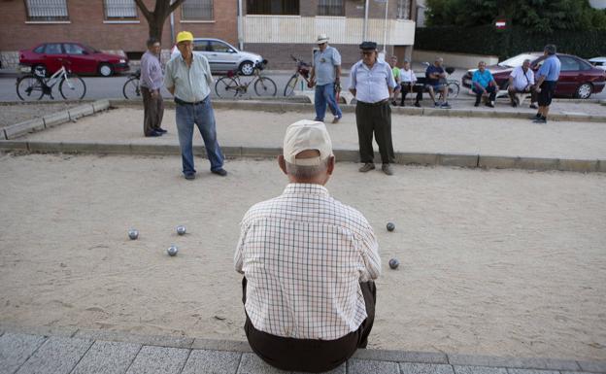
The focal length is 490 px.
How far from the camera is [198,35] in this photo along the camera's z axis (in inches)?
1041

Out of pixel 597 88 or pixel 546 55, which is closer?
pixel 546 55

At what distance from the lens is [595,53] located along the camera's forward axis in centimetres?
3141

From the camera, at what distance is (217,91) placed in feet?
50.2

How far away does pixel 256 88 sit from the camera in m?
16.9

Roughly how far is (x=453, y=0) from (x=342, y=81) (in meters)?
18.8

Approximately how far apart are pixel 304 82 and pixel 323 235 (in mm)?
12380

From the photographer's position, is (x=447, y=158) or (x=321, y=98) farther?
(x=321, y=98)

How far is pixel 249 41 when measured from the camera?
26.6m

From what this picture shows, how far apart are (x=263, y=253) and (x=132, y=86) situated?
15617 millimetres

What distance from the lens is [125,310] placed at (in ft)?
12.5

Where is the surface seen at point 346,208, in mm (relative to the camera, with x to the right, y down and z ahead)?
(216, 107, 2447)

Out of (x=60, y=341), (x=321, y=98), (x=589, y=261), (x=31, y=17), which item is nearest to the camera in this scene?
(x=60, y=341)

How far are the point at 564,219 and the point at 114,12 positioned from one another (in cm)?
2567

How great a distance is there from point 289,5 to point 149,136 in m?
19.5

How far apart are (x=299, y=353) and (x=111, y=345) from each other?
1.27 metres

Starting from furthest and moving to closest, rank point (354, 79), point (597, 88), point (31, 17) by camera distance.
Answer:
1. point (31, 17)
2. point (597, 88)
3. point (354, 79)

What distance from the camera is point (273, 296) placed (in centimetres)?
244

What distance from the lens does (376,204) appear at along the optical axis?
6293 millimetres

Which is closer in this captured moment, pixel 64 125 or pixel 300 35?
pixel 64 125

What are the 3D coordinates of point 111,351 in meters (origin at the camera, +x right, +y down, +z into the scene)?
(-1.17, 1.00, 2.99)

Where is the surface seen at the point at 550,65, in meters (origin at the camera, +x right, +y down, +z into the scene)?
(5.75, -2.83, 11.42)

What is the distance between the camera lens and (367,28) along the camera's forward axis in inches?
1070
